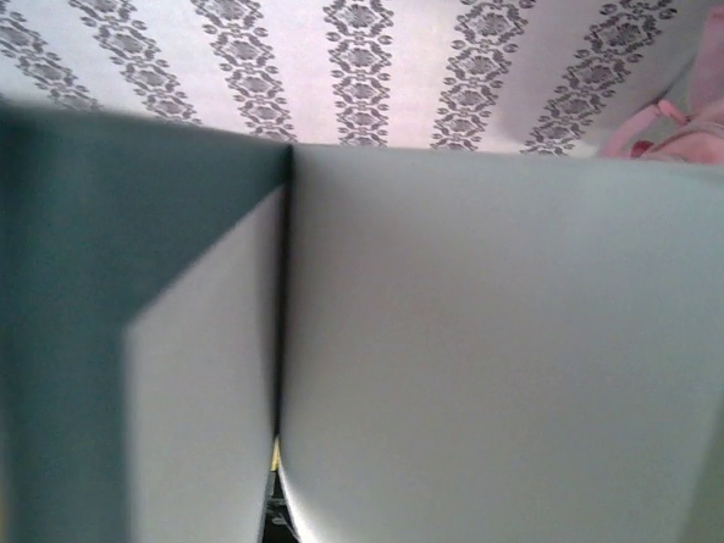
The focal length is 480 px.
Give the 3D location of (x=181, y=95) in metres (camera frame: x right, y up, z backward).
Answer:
(-0.242, 0.235, -0.649)

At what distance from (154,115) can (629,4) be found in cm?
60.8

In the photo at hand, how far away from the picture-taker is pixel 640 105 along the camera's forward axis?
1.892ft

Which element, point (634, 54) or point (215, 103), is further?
point (215, 103)

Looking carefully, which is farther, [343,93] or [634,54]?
[343,93]

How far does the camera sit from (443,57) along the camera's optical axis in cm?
53.5

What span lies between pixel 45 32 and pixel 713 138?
0.67m

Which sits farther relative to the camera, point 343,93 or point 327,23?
point 343,93

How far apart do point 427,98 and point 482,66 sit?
0.09m

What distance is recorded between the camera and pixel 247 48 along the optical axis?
0.55 m

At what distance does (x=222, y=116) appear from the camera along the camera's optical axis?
68.8 centimetres

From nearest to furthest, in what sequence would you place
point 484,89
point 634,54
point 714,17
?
point 714,17 → point 634,54 → point 484,89

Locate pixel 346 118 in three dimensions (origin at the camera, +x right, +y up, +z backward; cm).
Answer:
(-2.2, 21.0, -66.6)

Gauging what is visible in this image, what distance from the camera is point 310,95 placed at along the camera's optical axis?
0.63 meters

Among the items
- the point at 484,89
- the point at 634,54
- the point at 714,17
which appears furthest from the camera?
the point at 484,89

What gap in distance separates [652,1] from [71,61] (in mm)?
650

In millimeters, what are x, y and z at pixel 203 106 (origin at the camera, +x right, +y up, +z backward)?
(-219, 227, -669)

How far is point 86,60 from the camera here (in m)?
0.60

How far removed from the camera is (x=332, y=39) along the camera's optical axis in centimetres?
52.5

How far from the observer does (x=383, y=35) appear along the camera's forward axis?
51.4 centimetres

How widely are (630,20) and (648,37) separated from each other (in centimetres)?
3.4

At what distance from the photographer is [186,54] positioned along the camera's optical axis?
0.57m

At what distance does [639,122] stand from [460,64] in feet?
0.74
